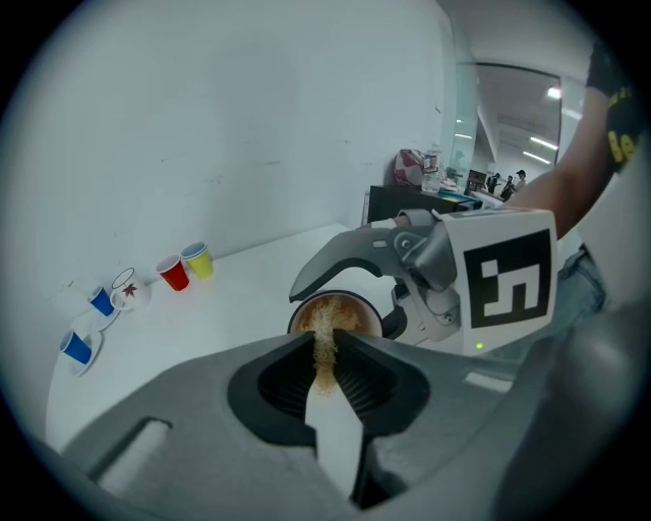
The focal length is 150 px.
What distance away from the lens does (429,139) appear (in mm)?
706

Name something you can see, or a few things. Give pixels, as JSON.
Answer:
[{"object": "white mug", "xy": [128, 289]}]

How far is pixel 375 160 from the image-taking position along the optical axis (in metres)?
0.586

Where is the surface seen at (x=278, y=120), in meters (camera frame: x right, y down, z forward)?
(-0.131, -0.389, 0.333)

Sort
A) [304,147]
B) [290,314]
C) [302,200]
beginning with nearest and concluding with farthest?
[290,314], [304,147], [302,200]

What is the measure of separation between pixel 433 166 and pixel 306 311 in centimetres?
68.5

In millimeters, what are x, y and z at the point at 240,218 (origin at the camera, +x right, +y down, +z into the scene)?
(-257, -124, 425)

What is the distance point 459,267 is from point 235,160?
0.493m

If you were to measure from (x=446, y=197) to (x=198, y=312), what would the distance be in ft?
2.552

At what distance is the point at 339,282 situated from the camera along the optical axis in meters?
0.365

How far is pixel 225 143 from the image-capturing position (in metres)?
0.299

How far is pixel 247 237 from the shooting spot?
1.534 ft

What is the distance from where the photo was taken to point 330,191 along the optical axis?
551mm

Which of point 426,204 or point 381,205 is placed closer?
point 426,204

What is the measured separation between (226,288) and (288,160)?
15.92 inches

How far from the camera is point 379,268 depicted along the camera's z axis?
0.113 metres

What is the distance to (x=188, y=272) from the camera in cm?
37.3

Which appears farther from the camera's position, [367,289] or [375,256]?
[367,289]
